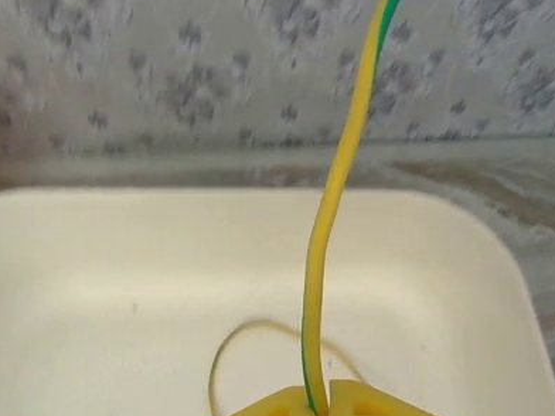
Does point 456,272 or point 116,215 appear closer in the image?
point 116,215

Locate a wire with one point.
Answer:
[350,147]

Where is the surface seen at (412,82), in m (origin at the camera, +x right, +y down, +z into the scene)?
(0.085, -0.078, 0.340)

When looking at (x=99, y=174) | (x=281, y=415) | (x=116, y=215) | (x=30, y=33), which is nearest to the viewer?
(x=281, y=415)

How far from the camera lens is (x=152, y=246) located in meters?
0.276

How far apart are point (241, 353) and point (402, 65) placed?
19.0cm

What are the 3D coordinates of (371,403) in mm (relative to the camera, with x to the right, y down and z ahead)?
(14, 29, 81)

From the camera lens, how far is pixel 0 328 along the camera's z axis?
26.5 cm

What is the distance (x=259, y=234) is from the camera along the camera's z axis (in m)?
0.275

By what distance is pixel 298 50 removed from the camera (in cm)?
30.7

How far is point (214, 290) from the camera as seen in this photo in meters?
0.296

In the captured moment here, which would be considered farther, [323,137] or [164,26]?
[323,137]

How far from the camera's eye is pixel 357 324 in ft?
0.957

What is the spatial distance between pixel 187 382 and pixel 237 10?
18.6cm

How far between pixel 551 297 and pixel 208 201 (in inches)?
8.13

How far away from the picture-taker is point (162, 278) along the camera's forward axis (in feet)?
0.966

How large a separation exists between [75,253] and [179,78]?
0.112 metres

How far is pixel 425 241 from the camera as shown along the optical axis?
10.88 inches
